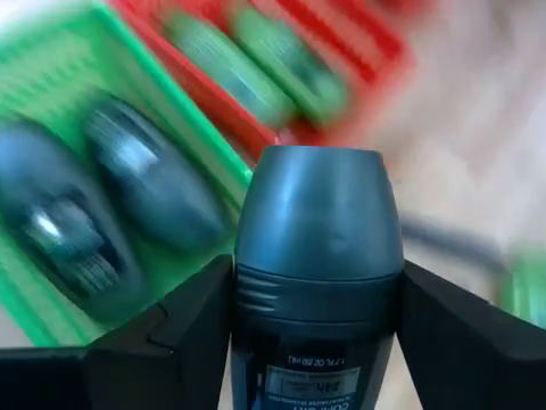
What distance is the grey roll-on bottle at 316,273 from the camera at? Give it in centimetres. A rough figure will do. 8 centimeters
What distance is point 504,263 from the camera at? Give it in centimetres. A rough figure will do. 26 centimeters
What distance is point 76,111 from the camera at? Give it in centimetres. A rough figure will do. 21 centimeters
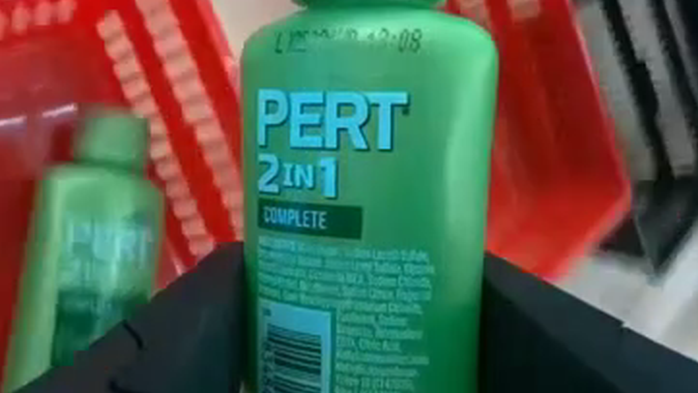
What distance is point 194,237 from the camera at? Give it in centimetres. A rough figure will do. 20 centimeters
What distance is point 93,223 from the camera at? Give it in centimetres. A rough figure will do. 17 centimeters
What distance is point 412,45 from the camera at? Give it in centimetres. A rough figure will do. 8 centimeters
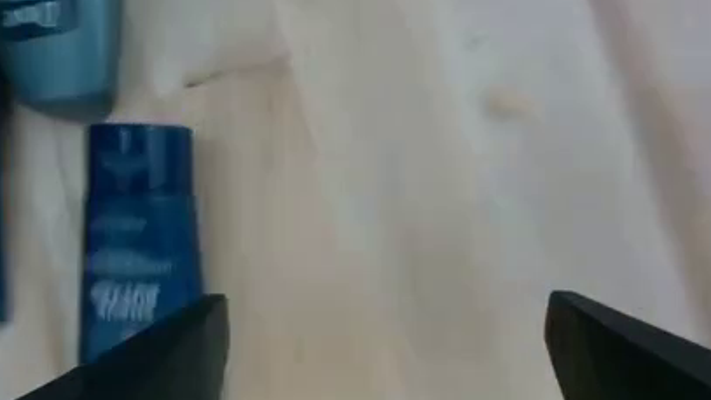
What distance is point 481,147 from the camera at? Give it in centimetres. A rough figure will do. 16 centimeters
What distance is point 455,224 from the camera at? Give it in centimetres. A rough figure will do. 16 centimeters
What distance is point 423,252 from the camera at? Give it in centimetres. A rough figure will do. 16 centimeters
